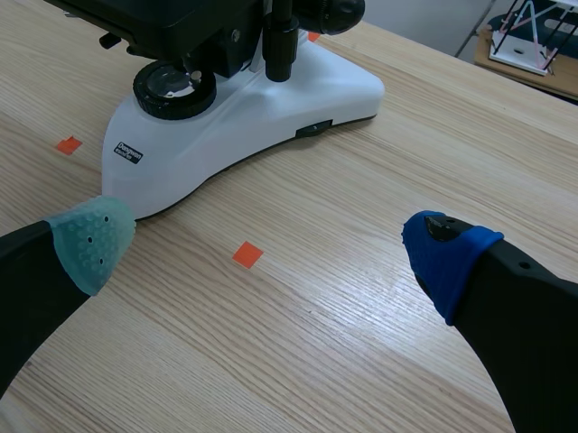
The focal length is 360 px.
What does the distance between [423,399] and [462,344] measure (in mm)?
56

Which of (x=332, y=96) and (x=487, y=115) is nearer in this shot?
(x=332, y=96)

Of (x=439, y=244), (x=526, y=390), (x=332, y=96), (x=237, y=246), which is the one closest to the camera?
(x=526, y=390)

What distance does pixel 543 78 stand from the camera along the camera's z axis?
3.068ft

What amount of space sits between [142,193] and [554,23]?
119.9 cm

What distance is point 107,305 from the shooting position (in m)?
0.268

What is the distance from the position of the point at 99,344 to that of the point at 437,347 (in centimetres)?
25.4

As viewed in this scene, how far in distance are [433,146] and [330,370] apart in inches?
10.23

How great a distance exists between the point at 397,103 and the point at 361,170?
0.117m

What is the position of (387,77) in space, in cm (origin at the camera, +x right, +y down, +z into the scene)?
(11.6, -17.2, 44.0)

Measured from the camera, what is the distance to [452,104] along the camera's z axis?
0.424 meters

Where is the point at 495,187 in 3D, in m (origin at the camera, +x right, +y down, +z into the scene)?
(0.208, -0.028, 0.363)

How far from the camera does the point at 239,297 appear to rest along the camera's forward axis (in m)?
0.281

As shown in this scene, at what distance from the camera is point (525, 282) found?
0.232 feet

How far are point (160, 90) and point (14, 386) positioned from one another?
0.760 feet

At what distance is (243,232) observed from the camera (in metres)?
0.311

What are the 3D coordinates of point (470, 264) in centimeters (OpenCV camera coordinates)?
(4.3, 1.2, 8.6)

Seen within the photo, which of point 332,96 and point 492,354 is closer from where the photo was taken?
point 492,354

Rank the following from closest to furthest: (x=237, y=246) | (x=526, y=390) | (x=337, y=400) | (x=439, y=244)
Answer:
(x=526, y=390)
(x=439, y=244)
(x=337, y=400)
(x=237, y=246)

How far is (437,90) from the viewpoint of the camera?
1.428 ft

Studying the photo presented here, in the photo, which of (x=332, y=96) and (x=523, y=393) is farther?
(x=332, y=96)

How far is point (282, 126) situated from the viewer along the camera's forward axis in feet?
1.088

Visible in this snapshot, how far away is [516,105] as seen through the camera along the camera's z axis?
435 mm
